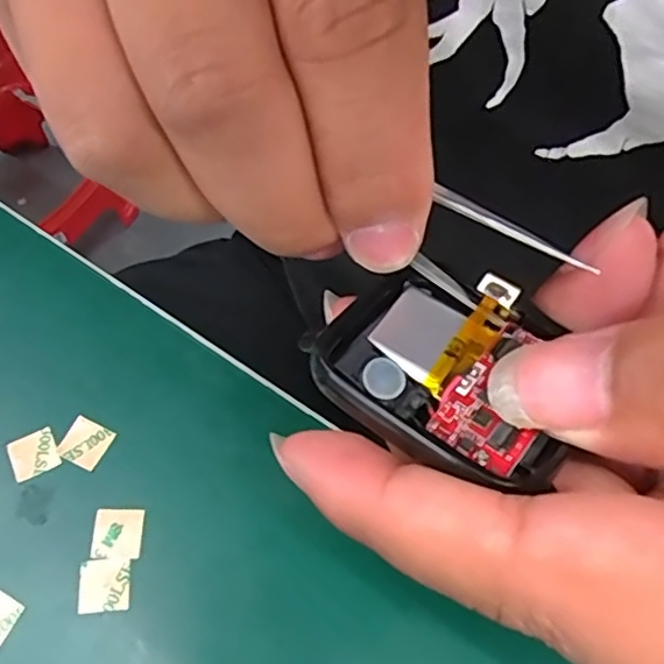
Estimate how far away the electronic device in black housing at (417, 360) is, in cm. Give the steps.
Opposite edges: (317, 332), (551, 488)
Real span ≈ 4.8 cm
Apparent span = √((551 − 317)² + (488 − 332)²) = 281 px
Focal length ≈ 660 px
Depth = focal length × real span / apparent span = 660 × 4.8 / 281 = 11.3 cm
